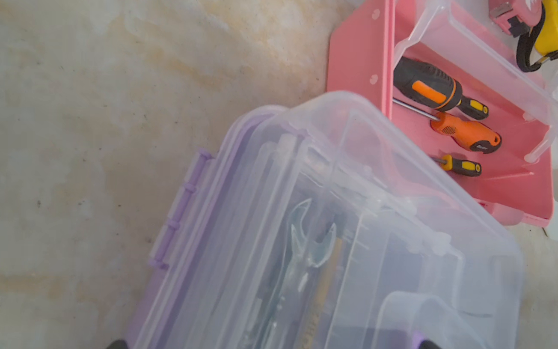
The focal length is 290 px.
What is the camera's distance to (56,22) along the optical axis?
154 mm

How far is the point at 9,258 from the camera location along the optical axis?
0.132 metres

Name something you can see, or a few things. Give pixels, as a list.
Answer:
- purple toolbox (332, 271)

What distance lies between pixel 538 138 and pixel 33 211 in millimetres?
449

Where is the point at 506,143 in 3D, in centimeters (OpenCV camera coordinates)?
(26.1, -3.3, 34.9)

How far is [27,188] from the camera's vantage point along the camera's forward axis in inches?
5.47

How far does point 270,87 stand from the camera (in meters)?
0.226

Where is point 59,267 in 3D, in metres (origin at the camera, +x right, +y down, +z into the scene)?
(-0.115, 0.046, 0.142)

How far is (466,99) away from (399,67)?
0.103m

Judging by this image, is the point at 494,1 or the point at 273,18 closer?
the point at 273,18

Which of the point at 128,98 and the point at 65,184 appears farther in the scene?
the point at 128,98

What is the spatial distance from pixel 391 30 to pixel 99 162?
198 mm

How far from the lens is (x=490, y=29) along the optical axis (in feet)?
0.882

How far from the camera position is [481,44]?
23.6 centimetres

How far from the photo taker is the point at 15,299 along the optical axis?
131 millimetres

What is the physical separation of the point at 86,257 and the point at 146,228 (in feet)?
0.110

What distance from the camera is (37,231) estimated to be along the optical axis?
139mm

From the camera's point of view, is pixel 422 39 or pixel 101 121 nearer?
pixel 101 121
